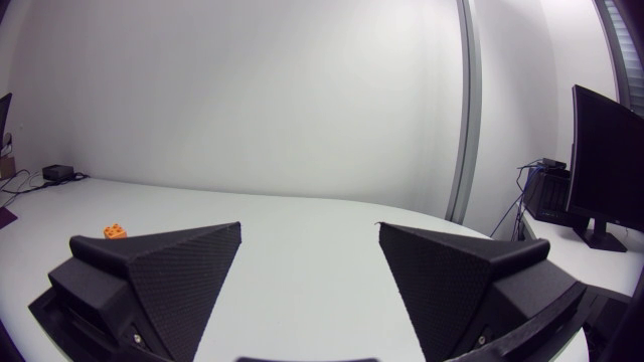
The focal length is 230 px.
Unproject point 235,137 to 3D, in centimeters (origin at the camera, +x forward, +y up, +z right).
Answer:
(74.3, 10.9, -26.3)

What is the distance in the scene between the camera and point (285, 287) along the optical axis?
0.328 metres

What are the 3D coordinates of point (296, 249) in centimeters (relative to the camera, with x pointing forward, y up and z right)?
(44.6, -16.4, -3.5)

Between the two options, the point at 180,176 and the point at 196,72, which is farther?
the point at 180,176

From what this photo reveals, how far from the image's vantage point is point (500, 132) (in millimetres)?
817

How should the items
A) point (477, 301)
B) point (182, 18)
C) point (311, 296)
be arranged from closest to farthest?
1. point (477, 301)
2. point (311, 296)
3. point (182, 18)

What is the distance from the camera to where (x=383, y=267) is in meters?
0.391

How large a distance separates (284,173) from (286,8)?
592 mm

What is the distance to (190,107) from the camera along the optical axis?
70.1 cm

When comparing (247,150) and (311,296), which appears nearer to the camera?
(311,296)

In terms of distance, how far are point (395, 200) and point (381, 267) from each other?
0.505 meters

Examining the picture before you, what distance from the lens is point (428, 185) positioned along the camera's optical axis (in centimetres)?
85.8

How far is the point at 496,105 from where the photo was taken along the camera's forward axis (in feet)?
2.582

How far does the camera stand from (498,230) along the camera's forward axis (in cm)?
87.6

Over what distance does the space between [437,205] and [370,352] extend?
0.828 meters

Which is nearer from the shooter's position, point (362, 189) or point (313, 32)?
point (313, 32)

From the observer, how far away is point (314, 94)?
0.737 metres

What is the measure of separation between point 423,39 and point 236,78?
717mm

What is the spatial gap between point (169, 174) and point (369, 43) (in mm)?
879

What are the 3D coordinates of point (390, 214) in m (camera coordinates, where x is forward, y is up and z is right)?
(0.681, -0.142, 0.242)

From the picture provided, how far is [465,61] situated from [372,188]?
562mm

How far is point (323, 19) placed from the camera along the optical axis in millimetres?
677

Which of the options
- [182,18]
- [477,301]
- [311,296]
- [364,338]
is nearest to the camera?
[477,301]
